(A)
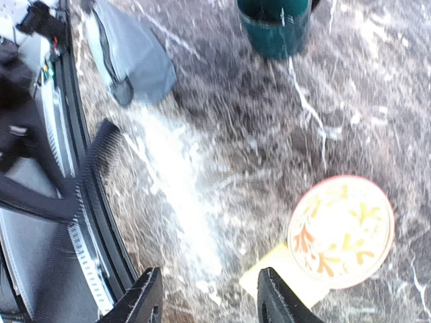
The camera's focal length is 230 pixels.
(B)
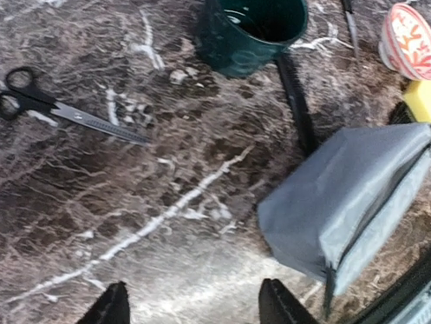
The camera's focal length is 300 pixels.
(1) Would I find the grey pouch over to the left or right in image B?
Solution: right
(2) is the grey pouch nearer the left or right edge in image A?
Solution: left
